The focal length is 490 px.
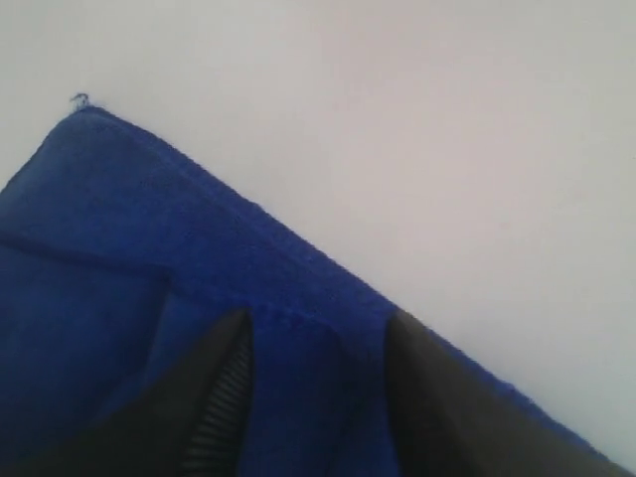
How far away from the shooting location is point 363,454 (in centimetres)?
12.4

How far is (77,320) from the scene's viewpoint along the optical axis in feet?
0.56

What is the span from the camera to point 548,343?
125mm

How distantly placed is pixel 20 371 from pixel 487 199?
0.16 meters

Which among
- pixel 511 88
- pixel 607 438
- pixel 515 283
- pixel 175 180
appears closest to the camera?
pixel 607 438

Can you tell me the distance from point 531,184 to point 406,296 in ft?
0.16

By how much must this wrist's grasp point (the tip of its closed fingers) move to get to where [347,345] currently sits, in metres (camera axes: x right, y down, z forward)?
(0.009, 0.004, 0.018)

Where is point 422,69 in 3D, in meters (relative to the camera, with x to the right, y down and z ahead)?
(0.037, -0.052, 0.172)

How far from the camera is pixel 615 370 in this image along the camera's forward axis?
11.8cm

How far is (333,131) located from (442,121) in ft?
0.12

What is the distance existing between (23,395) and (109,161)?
9.0 centimetres

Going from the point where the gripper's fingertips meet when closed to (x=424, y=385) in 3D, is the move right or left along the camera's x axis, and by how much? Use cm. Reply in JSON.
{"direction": "right", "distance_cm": 1.9}

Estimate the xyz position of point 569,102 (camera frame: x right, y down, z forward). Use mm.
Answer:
(76, -35, 149)

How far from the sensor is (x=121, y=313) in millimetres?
166

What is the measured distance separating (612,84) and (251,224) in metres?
0.12

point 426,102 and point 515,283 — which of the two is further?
point 426,102

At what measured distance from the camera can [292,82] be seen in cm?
18.9

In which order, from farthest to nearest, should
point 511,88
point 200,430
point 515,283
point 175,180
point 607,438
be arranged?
1. point 175,180
2. point 511,88
3. point 515,283
4. point 607,438
5. point 200,430

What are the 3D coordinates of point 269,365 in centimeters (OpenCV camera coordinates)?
(-1.4, 4.3, 14.3)

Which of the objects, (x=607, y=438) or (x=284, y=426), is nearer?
(x=607, y=438)

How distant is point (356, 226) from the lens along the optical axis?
0.15 meters

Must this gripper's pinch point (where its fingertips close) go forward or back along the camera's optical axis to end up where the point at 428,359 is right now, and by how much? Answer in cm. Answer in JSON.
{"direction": "back", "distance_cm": 2.8}

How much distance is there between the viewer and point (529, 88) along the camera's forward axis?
0.510ft

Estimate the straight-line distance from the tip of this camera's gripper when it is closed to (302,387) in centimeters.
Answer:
2.3

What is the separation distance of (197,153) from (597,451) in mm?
156

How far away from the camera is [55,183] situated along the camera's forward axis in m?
0.20

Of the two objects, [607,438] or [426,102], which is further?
[426,102]
